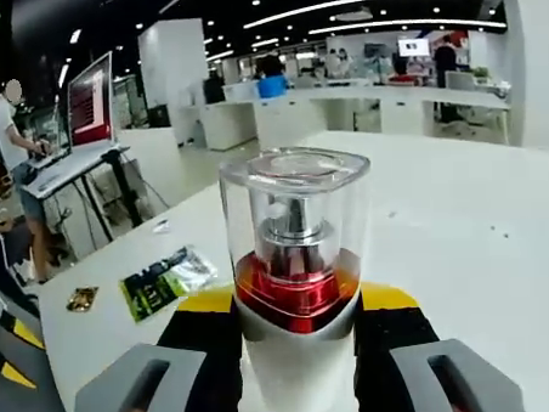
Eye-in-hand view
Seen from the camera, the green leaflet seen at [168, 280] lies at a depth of 38.9 centimeters.
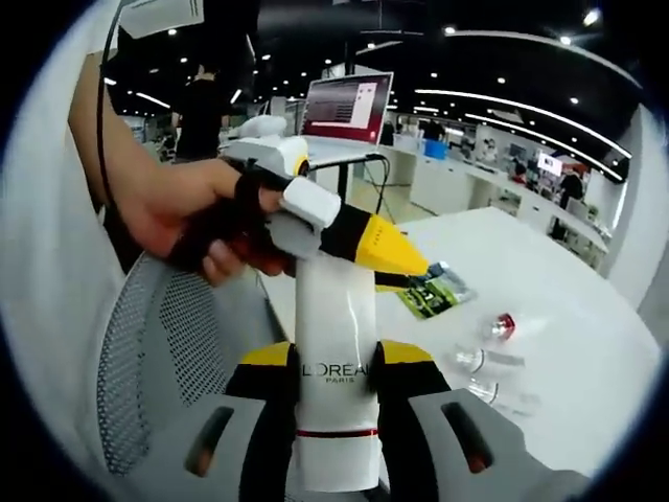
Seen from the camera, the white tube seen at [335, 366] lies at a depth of 9.6 centimeters.
